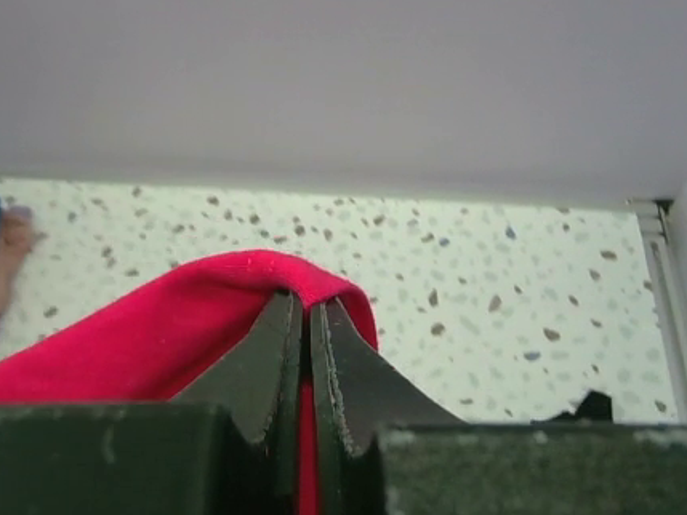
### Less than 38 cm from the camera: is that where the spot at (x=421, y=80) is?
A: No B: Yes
A: No

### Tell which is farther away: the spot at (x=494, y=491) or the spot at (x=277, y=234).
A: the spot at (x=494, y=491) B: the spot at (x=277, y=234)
B: the spot at (x=277, y=234)

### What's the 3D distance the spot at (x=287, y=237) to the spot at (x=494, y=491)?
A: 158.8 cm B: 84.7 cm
B: 84.7 cm

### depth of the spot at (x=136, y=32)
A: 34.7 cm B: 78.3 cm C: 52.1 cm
B: 78.3 cm

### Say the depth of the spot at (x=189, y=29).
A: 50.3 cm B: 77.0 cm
B: 77.0 cm

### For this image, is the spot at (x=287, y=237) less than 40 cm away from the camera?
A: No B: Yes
A: No

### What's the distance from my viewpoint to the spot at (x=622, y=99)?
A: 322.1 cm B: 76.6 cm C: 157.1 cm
B: 76.6 cm

